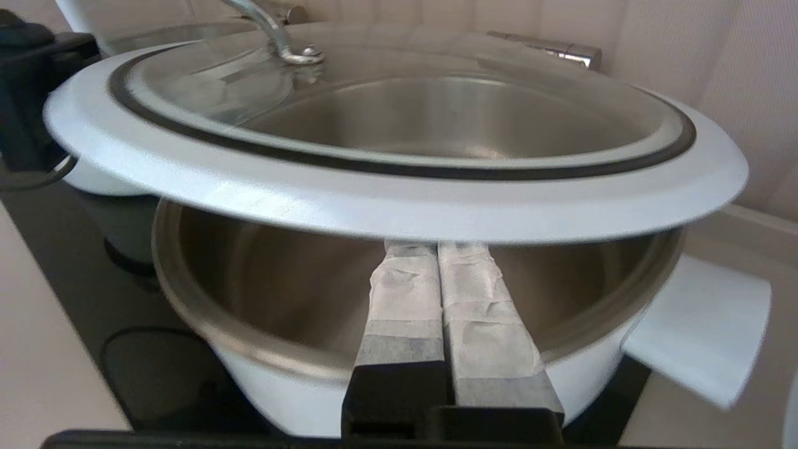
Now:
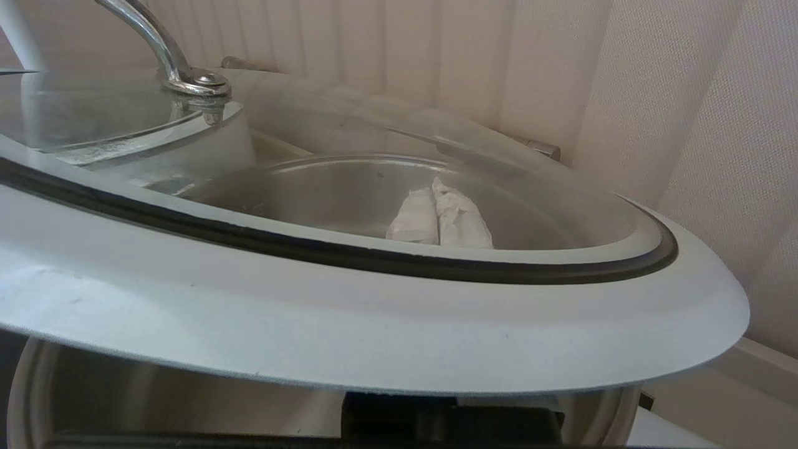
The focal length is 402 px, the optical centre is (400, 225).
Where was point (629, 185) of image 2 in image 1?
[672, 82]
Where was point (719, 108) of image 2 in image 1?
out of view
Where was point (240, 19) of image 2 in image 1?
out of view
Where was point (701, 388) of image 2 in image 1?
[742, 266]
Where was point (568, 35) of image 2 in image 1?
out of view
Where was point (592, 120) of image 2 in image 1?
[634, 20]
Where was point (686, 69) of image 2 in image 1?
out of view
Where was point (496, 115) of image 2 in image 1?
[535, 28]
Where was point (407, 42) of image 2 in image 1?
out of view
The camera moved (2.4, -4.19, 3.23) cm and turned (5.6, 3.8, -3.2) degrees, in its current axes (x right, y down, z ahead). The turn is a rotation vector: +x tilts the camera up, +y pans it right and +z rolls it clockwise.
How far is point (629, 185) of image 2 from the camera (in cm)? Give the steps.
In image 1: (672, 82)
Lens distortion: small
With the camera's turn undone = (672, 82) rotated by (-5.6, -3.8, 3.2) degrees = (634, 143)
Parallax in y = 143 - 185 = -42 px
Pixels from centre = 143 - 225 = -82 px
Depth = (focal length × move down - pixels from centre × move ahead) / parallax = (402 × (-4.19) - (-82) × 3.23) / (-42) = (-1684.38 - (-264.86)) / (-42) = -1419.52 / (-42) = 33.8 cm
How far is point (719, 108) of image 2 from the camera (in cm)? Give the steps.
In image 1: out of view, so can't triangulate
Depth by eye ≈ 27.5 cm
